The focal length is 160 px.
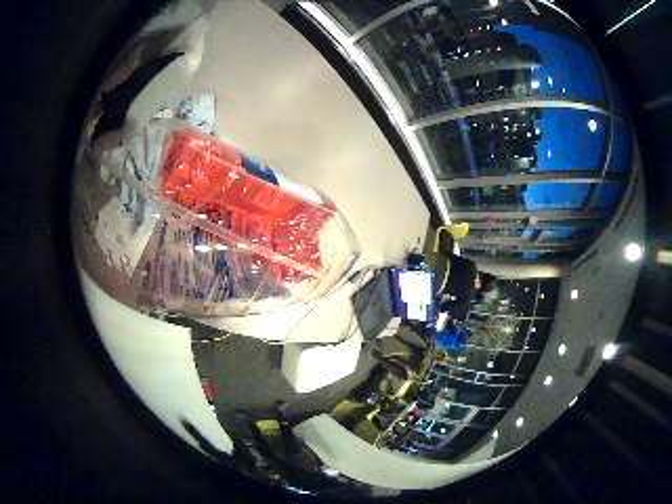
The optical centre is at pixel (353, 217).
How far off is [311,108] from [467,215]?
160.27 inches

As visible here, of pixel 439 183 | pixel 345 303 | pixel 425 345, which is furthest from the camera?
pixel 439 183

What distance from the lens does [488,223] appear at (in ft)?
10.821

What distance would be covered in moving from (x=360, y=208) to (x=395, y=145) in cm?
185.4

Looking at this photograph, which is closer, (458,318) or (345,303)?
(345,303)

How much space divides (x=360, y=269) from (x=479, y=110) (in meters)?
2.140

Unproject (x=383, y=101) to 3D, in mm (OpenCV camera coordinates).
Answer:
(278, -1144, 1457)

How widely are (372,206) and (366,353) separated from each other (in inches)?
78.05

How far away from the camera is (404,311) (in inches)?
30.47

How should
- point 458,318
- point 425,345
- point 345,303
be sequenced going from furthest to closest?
point 458,318 > point 425,345 > point 345,303

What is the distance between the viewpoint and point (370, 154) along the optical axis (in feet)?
2.333

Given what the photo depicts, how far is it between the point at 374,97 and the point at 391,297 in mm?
1741

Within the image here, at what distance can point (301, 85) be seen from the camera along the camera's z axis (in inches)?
17.16

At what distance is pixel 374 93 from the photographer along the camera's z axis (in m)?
1.369

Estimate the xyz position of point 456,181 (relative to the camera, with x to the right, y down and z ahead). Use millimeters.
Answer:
(1886, -545, 2667)

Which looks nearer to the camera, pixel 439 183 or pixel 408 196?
pixel 408 196

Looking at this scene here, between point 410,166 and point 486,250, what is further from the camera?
point 486,250

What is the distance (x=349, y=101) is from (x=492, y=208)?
3970 mm

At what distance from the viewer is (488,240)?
11.659 ft

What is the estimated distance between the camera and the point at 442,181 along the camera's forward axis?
9.295ft

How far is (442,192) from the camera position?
3.074m

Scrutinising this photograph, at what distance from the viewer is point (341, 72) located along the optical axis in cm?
138.3

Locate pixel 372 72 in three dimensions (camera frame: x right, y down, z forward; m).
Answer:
(0.169, -1.473, 1.342)
